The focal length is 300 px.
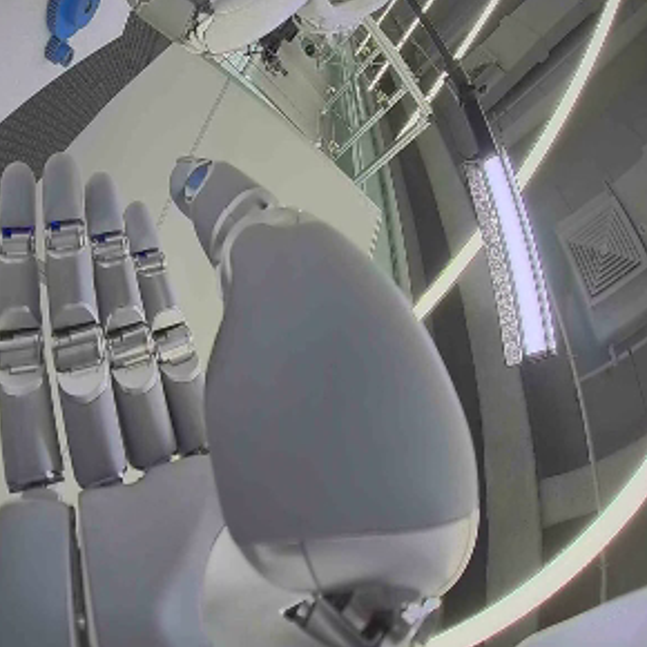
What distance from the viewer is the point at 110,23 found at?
20.7cm

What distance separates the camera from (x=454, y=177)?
7.825 ft

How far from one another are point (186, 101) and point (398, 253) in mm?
1864

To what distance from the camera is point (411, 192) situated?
2.586m

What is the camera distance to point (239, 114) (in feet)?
3.144

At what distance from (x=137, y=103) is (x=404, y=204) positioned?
7.491 ft

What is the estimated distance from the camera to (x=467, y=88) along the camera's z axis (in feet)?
2.037

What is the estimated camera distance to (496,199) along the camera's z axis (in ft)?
2.004

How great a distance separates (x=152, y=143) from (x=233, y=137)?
30.1 centimetres

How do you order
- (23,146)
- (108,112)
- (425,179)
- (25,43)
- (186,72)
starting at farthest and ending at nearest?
(425,179), (186,72), (108,112), (23,146), (25,43)

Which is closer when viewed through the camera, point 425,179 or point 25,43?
point 25,43

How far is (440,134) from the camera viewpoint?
254.6cm

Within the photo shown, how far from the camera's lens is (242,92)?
37.50 inches

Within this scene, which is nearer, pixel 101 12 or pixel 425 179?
pixel 101 12

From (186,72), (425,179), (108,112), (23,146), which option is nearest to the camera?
(23,146)

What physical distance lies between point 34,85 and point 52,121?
0.090 meters

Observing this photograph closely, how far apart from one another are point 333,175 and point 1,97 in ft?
4.072

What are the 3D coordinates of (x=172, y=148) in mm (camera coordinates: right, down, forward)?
(-460, -446, 794)

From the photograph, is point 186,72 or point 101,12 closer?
point 101,12

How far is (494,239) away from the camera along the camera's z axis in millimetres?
615

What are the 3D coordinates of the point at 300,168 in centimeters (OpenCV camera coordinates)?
(-7.8, -49.4, 114.1)

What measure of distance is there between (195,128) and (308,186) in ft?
1.628

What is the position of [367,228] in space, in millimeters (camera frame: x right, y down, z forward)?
(213, -349, 1405)
